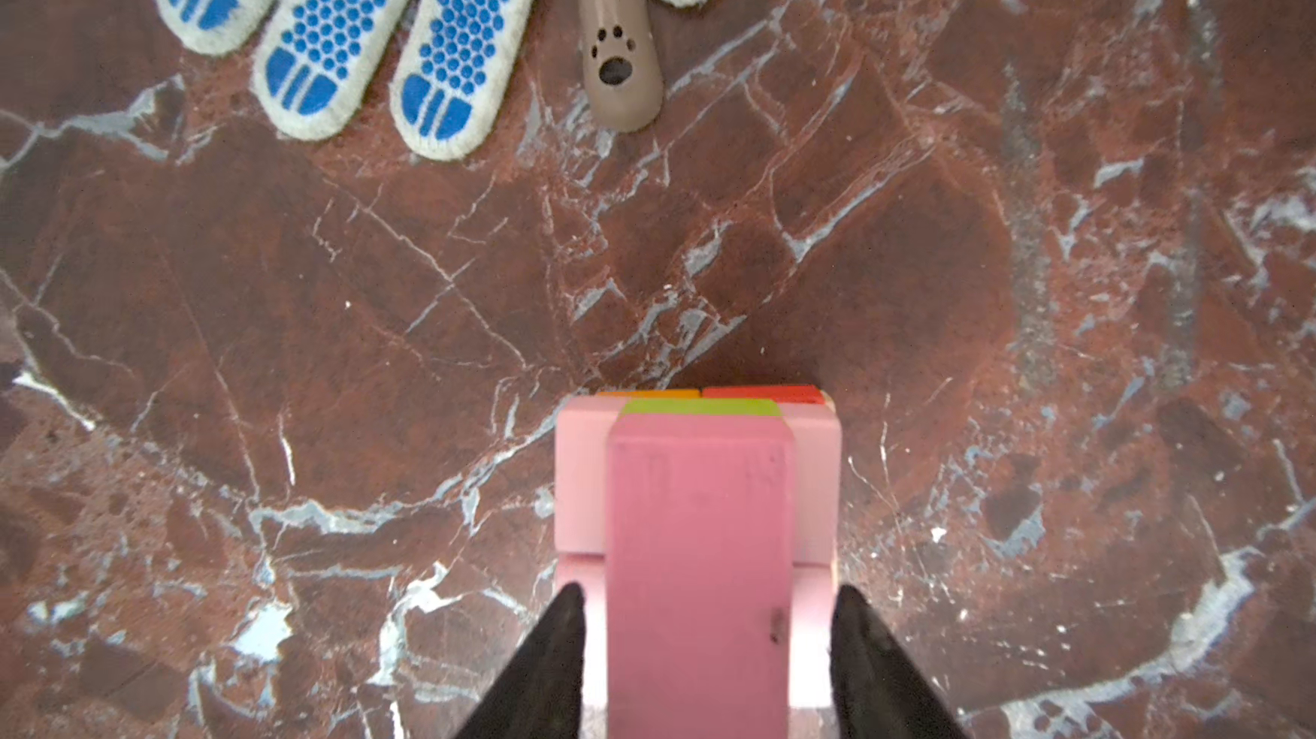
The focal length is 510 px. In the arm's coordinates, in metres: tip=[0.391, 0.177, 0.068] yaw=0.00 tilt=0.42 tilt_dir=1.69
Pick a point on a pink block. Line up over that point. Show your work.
Pink block: at (699, 475)
Where the gripper would land: (698, 608)
Offset right in the picture ≈ 0.001 m
Offset up in the picture ≈ 0.029 m
Picture right, in the arm's axes = (cos(yaw), sin(yaw)) = (cos(0.00), sin(0.00)) = (1.000, 0.000)
Picture up, in the arm's axes = (-sin(yaw), cos(yaw)) = (0.000, 1.000)
Move = offset right × picture right + offset up × picture up = 0.001 × (1.000, 0.000) + 0.029 × (0.000, 1.000) = (0.001, 0.029) m
Target = tip + move = (0.391, 0.177) + (0.001, 0.029) = (0.392, 0.206) m
Length of the move = √(0.001² + 0.029²) = 0.029 m
Lined up already (within 0.02 m)? 0.029 ≥ 0.02, so no
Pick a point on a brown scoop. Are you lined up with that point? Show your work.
Brown scoop: at (618, 52)
Where the gripper would land: (698, 608)
Offset right in the picture ≈ -0.023 m
Offset up in the picture ≈ 0.114 m
Picture right, in the arm's axes = (cos(yaw), sin(yaw)) = (cos(0.00), sin(0.00)) = (1.000, 0.000)
Picture up, in the arm's axes = (-sin(yaw), cos(yaw)) = (0.000, 1.000)
Move = offset right × picture right + offset up × picture up = -0.023 × (1.000, 0.000) + 0.114 × (0.000, 1.000) = (-0.023, 0.114) m
Target = tip + move = (0.391, 0.177) + (-0.023, 0.114) = (0.368, 0.291) m
Length of the move = √((-0.023)² + 0.114²) = 0.116 m
Lined up (within 0.02 m)? 0.116 ≥ 0.02, so no
